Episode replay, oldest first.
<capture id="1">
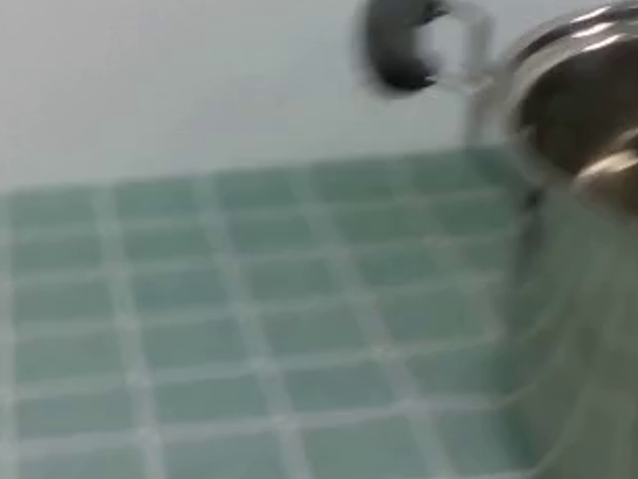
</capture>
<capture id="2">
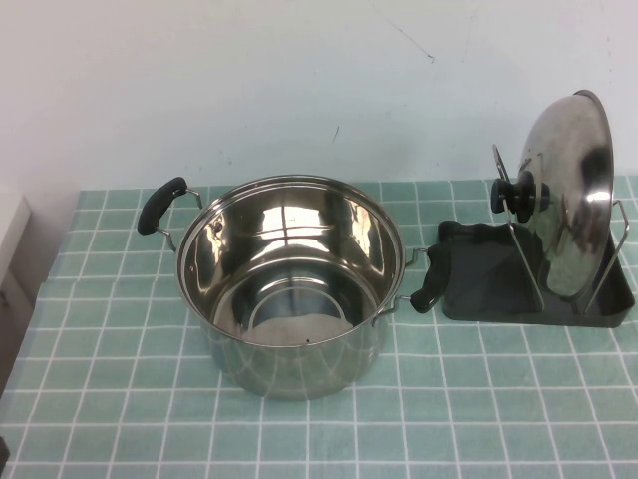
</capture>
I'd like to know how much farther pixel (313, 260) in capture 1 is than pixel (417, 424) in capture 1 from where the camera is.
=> 101 millimeters
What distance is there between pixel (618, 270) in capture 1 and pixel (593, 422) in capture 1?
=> 61 millimeters
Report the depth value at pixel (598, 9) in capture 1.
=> 475 millimeters
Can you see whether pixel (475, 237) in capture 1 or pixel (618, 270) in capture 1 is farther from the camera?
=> pixel (475, 237) in capture 1
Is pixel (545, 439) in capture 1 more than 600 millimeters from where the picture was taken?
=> no
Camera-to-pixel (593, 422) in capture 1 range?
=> 383 millimeters
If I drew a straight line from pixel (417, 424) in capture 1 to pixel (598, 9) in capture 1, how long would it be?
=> 171 millimeters
